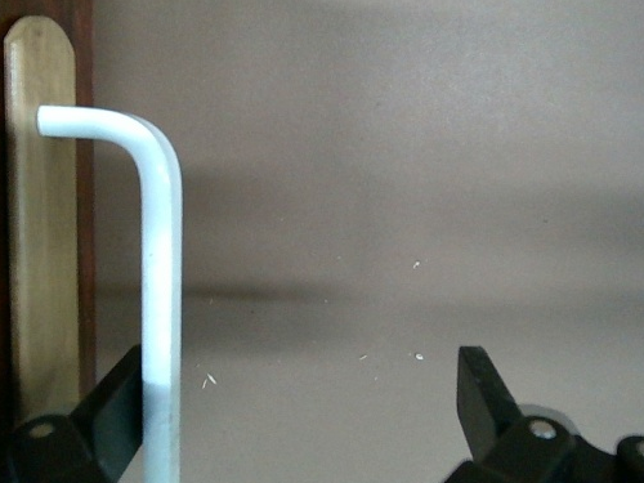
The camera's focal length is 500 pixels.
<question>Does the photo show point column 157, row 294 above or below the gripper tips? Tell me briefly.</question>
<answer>Point column 157, row 294 appears above the gripper tips in the photo.</answer>
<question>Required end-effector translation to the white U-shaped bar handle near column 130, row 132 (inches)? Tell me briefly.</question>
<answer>1.6 in left, 3.1 in up and 1.4 in back in the hand's frame.</answer>
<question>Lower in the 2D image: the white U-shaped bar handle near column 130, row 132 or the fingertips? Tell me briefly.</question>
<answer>In the 2D image, the fingertips appear lower than the white U-shaped bar handle near column 130, row 132.</answer>
